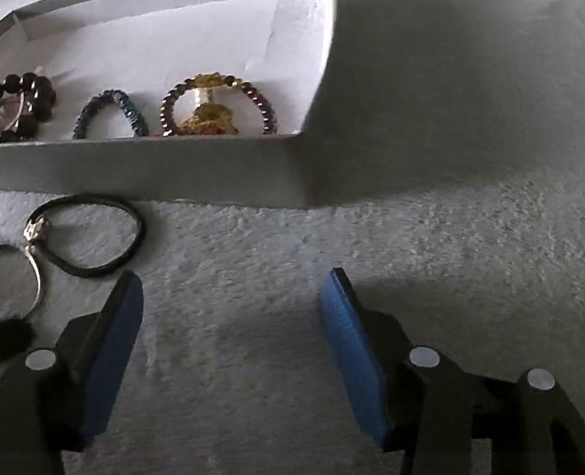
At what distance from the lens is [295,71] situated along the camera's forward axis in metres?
0.196

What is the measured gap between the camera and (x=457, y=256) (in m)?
0.129

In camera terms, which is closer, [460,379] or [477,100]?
[460,379]

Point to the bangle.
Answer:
(4, 287)

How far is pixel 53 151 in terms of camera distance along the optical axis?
0.454 ft

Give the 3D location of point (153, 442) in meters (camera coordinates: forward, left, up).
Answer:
(0.105, 0.038, -0.061)

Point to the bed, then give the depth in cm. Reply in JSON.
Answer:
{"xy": [534, 243], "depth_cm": 12.6}

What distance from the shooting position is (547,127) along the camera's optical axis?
0.155 metres

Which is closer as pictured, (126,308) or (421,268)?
(126,308)

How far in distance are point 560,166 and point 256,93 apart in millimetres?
141

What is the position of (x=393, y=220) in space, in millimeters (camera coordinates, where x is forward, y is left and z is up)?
(141, -35, 5)

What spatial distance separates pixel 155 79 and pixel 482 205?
0.599 feet

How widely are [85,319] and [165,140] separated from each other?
0.065 m

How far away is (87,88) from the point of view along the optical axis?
220 millimetres

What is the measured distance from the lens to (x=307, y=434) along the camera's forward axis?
104mm

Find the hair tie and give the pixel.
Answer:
(91, 237)

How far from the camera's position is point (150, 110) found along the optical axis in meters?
0.195

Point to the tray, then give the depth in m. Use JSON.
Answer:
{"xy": [127, 177], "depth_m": 0.147}

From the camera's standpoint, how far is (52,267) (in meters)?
0.145

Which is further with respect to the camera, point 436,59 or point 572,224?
point 436,59
